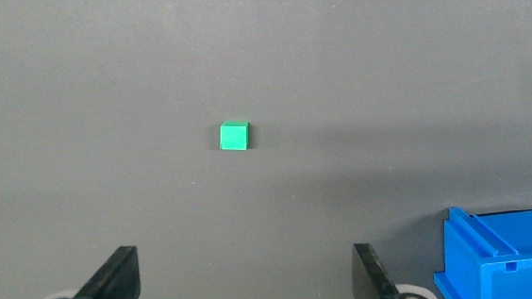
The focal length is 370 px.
Centering the claw on the green cube at 234,131 means moving it 0.043 meters to the left and 0.029 meters up.
